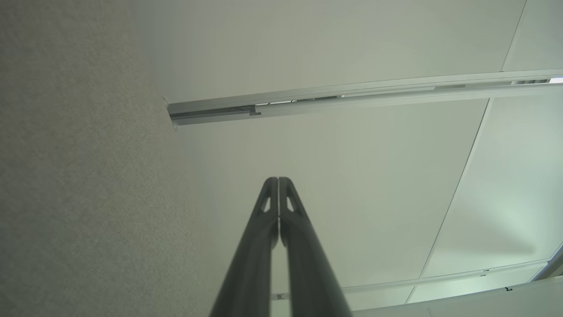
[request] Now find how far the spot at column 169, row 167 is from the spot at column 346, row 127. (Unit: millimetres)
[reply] 553 millimetres.
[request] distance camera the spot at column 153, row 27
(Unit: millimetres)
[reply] 516 millimetres.
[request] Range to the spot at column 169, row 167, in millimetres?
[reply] 327 millimetres.
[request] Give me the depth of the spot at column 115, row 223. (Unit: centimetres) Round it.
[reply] 20 centimetres.
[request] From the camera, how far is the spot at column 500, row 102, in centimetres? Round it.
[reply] 68 centimetres.
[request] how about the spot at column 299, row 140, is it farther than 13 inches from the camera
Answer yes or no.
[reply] Yes.
